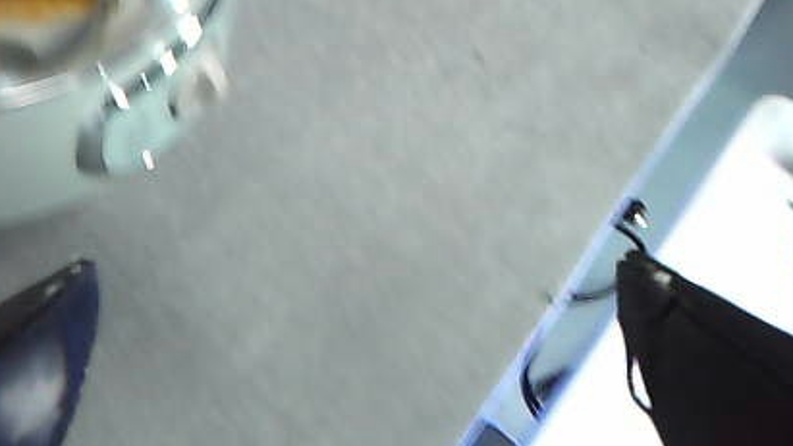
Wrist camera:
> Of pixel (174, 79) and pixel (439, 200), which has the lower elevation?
pixel (439, 200)
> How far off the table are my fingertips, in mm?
325
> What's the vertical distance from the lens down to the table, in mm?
451
